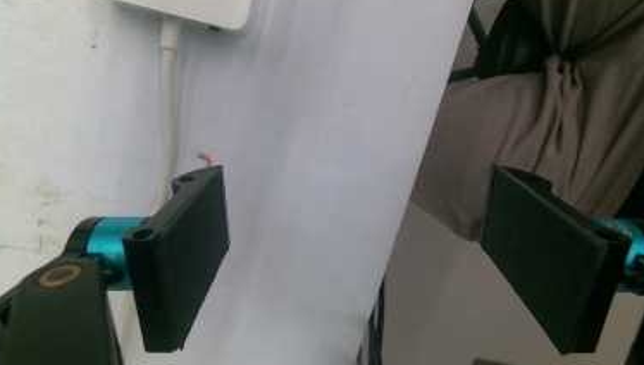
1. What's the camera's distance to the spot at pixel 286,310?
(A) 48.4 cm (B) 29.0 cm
B
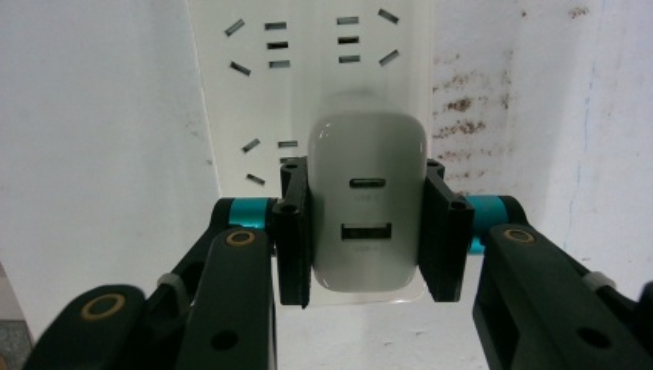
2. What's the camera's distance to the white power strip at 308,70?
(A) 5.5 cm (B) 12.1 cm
B
